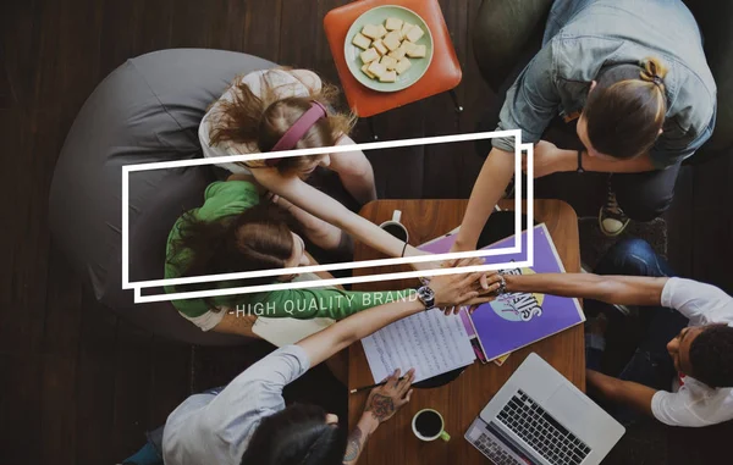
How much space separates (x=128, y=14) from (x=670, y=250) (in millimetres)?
2084

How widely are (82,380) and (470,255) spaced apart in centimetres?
148

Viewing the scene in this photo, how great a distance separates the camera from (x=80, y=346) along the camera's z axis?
2131 mm

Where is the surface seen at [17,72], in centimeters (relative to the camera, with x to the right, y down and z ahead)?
(-128, -59, 223)

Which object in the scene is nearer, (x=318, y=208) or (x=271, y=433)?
(x=271, y=433)

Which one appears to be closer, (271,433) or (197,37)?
(271,433)

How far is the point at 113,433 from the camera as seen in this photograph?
6.86 ft

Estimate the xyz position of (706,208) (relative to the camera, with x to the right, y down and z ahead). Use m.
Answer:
(1.14, -0.08, 2.03)

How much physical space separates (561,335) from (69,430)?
5.54 feet

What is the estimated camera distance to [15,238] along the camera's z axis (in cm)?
219

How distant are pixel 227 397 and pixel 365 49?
99 centimetres

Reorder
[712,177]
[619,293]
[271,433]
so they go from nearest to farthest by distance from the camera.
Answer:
[271,433]
[619,293]
[712,177]

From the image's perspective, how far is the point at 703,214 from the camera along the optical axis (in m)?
2.03

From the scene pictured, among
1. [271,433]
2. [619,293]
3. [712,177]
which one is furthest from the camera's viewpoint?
[712,177]

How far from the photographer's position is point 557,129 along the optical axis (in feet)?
6.28

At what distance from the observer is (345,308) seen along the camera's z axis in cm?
148

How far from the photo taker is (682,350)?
1.46 meters

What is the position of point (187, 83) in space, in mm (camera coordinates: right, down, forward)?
(-464, -386, 1575)

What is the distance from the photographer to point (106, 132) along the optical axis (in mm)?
1515

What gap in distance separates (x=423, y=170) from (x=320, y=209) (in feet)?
2.17

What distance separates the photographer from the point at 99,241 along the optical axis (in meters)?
1.52

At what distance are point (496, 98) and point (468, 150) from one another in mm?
377

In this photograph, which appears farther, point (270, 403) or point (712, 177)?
point (712, 177)
